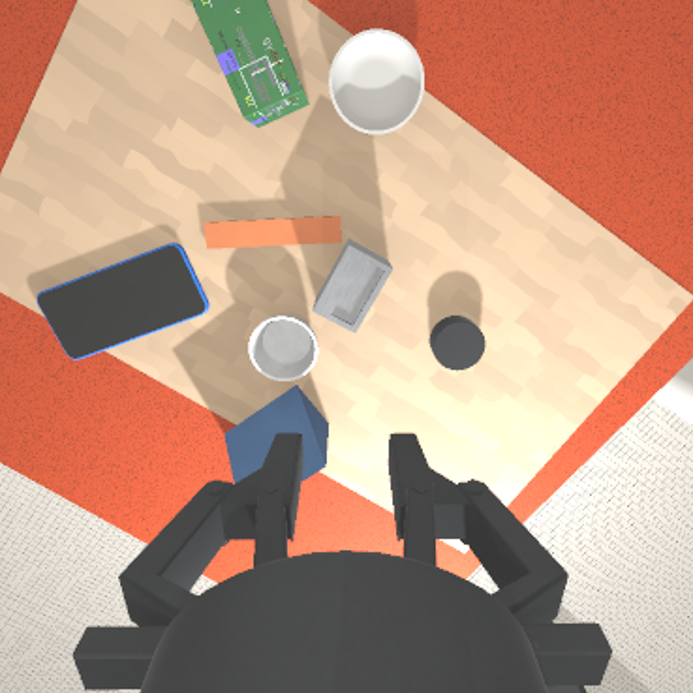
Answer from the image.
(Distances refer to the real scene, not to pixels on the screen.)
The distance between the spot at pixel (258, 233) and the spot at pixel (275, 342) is 4.3 inches.
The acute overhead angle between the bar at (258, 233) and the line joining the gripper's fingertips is 3°.
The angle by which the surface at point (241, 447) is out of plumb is 38°.
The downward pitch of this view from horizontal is 69°.
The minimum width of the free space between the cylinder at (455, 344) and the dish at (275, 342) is 4.5 inches.
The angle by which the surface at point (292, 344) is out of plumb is 90°.
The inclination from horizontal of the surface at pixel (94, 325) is 0°.
